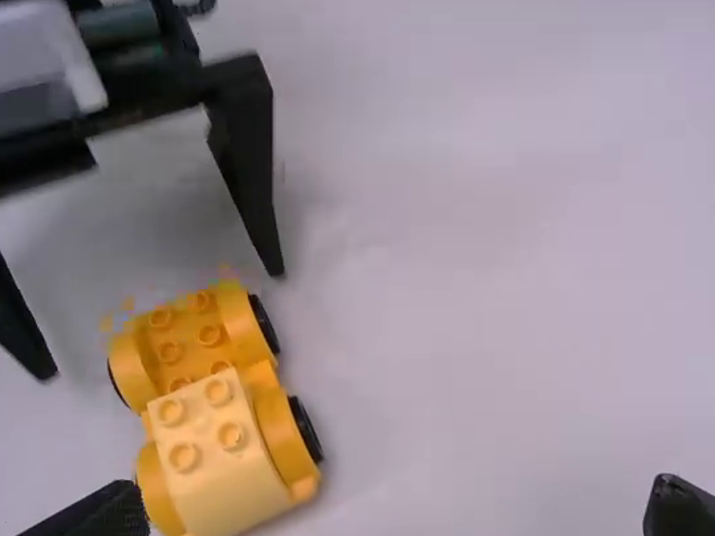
Operator: Is the car located at x=223, y=458 sitting left or right of the fingertips? Reply in plain English.
Robot: Confirmed: left.
Operator: If the hand keeps moving straight where it points, how far until the fingertips are level with the car located at x=223, y=458? Reply in plain English.
Robot: 0.059 m ahead.
